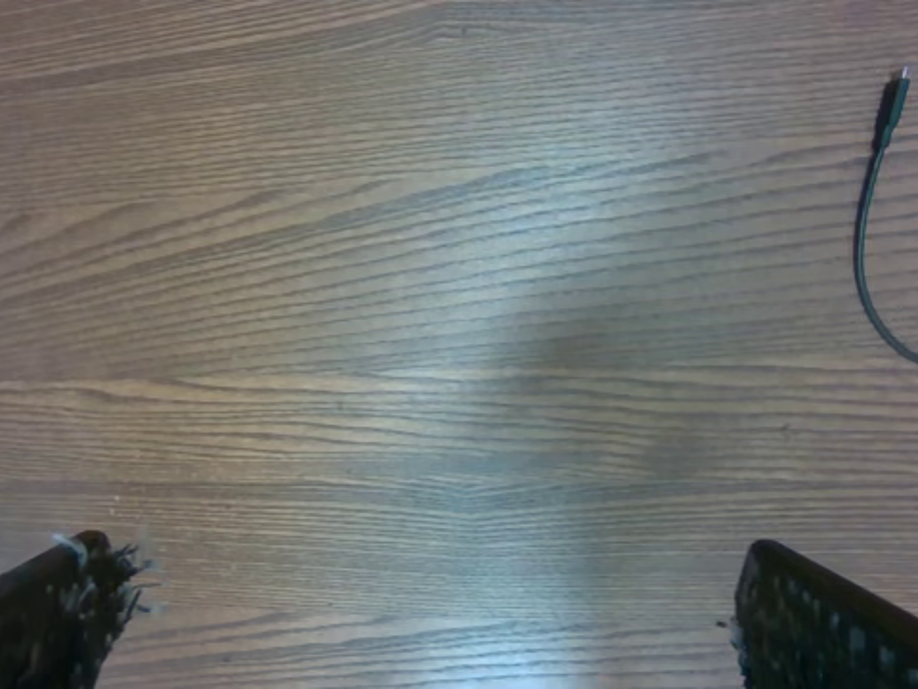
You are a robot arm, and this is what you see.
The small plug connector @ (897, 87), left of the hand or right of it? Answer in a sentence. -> The small plug connector @ (897, 87) lies to the gripper's right.
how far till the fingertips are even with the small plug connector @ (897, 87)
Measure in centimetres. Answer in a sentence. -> Only counting the approach direction, the small plug connector @ (897, 87) is forward of the fingertip plane by 28.4 centimetres.
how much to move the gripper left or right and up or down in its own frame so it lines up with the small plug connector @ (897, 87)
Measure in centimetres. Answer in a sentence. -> The alignment correction needed for the small plug connector @ (897, 87) in the gripper's frame is 24.2 centimetres right and 5.9 centimetres up.
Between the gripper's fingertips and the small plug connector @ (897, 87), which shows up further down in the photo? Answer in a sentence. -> The gripper's fingertips are further down in the photo.
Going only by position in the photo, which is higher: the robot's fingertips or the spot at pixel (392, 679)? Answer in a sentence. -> The robot's fingertips are higher in the photo.
